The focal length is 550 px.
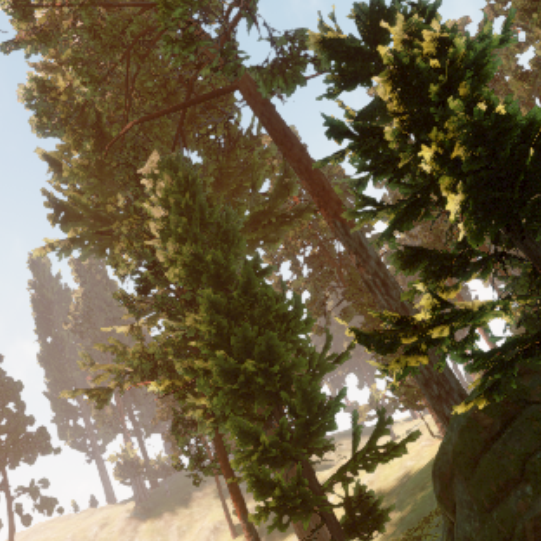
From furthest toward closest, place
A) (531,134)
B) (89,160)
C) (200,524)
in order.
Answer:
(200,524), (89,160), (531,134)

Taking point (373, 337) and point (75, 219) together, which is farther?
point (75, 219)

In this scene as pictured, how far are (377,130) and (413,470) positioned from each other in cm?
3722

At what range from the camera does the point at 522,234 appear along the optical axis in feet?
47.5

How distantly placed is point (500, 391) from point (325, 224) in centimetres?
3601

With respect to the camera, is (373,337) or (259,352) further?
(259,352)

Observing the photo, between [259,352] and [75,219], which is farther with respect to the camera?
[75,219]

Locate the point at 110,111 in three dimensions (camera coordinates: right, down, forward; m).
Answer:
(-12.84, -12.40, 43.27)

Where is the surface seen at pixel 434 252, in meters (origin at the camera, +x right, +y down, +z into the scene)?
(4.84, -0.49, 17.55)

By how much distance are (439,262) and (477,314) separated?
164 inches

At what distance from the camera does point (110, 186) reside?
46060mm

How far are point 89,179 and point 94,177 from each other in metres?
4.42

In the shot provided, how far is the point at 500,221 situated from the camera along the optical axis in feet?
47.8

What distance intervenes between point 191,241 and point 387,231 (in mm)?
10479

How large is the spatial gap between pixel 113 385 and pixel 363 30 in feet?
92.7

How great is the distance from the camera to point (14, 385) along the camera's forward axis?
66933 millimetres

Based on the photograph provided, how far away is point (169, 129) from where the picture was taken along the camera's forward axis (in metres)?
40.1

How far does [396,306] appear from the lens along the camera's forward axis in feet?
86.9

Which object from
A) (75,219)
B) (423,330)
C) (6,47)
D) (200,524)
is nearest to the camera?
(423,330)

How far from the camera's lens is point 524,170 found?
12.9 metres

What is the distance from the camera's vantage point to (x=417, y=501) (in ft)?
126

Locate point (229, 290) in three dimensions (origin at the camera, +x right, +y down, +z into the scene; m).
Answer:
(-2.13, 1.03, 26.95)

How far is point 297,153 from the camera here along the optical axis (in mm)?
29382
